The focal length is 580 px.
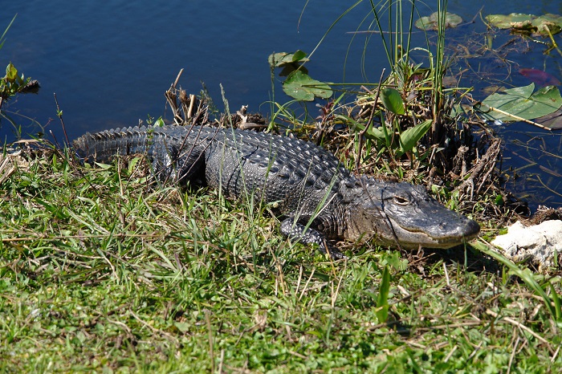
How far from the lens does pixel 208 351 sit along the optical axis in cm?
292

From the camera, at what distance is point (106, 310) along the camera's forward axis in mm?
3162

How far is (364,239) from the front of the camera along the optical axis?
14.2ft

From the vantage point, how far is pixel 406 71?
5.22 metres

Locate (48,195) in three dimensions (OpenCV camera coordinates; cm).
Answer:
(-176, 6, 442)

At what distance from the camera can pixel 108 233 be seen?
3.72 metres

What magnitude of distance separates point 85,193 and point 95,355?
1887 mm

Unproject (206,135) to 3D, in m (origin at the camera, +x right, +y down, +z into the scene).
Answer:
(-0.66, -0.46, 5.21)

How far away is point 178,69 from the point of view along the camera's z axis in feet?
24.8

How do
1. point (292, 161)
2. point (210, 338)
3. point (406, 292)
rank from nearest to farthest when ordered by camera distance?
point (210, 338), point (406, 292), point (292, 161)

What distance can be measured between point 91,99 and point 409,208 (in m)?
4.52

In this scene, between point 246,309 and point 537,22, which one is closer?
point 246,309

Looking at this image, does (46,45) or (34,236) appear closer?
(34,236)

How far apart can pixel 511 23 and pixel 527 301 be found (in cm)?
618

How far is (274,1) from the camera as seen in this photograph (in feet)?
29.6

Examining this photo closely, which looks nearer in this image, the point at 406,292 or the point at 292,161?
the point at 406,292

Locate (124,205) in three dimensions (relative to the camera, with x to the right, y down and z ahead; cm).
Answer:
(-114, 13, 426)

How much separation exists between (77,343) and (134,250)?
2.74 ft

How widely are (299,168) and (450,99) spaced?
1571 mm

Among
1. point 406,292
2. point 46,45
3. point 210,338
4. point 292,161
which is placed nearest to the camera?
point 210,338

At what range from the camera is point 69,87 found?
7246 mm

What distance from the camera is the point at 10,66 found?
249 inches

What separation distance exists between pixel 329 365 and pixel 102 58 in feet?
20.2
